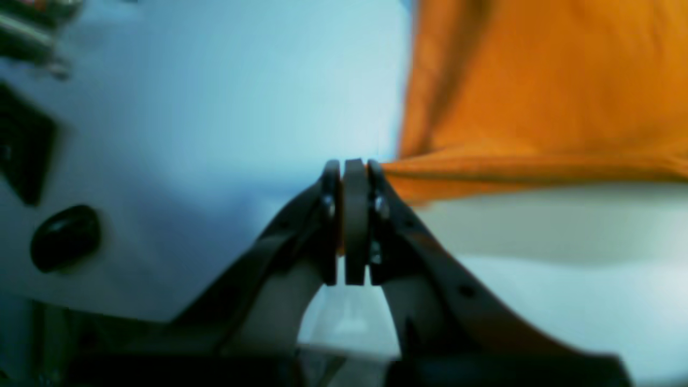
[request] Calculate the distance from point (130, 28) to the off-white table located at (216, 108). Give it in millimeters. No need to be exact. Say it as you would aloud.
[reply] One hundred eighty-four millimetres
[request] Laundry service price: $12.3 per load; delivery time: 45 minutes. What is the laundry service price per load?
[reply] $12.3
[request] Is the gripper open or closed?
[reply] Nearly closed
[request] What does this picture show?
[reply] A black gripper is at an orange cloth on a white table, with a few blurry dark objects off to the left.
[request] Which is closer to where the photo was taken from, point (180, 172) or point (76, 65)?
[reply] Point (180, 172)
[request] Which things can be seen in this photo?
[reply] Orange cloth, white table, black gripper, dark objects
